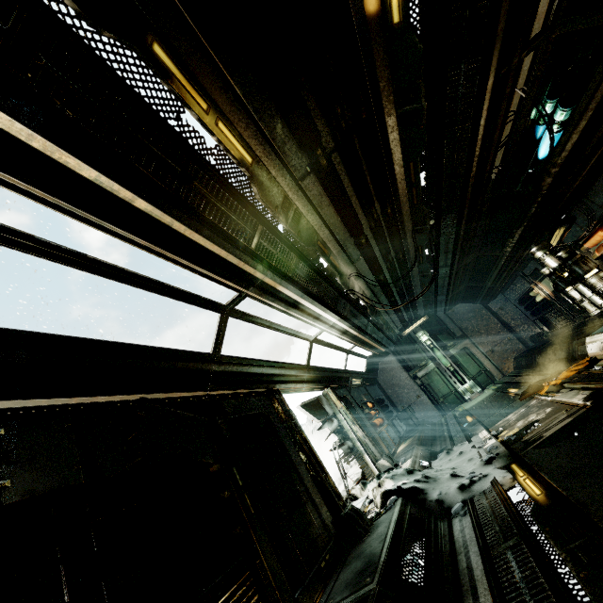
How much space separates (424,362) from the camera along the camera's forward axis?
53.6 ft

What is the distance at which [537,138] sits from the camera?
6012 mm

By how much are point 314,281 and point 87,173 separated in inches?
158

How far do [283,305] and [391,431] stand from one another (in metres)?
9.93

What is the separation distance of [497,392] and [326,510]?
1032cm

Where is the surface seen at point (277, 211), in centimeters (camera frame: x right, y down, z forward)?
(-33, -123, 413)

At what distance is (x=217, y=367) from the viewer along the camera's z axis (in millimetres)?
4430

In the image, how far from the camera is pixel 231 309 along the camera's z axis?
4.56m

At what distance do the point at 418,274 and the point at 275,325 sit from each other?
676 cm

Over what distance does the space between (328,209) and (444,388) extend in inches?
545

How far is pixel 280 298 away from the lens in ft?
16.8

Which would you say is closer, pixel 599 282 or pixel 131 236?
pixel 131 236

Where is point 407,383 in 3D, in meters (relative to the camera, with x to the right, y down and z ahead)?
(5.77, 4.49, 16.41)

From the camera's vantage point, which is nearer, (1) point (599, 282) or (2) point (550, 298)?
(1) point (599, 282)

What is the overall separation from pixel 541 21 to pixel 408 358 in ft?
47.8

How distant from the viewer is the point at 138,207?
2.55 meters

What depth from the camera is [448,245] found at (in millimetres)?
8219

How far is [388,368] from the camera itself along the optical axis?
16953 mm

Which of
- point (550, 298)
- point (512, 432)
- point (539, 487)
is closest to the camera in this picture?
point (539, 487)

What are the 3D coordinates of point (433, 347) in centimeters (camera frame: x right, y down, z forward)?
(698, 241, 1590)

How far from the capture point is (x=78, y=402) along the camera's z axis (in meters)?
2.73

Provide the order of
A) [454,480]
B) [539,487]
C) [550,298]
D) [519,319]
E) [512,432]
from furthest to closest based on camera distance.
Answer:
[519,319]
[550,298]
[512,432]
[454,480]
[539,487]

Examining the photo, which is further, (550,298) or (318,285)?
(550,298)
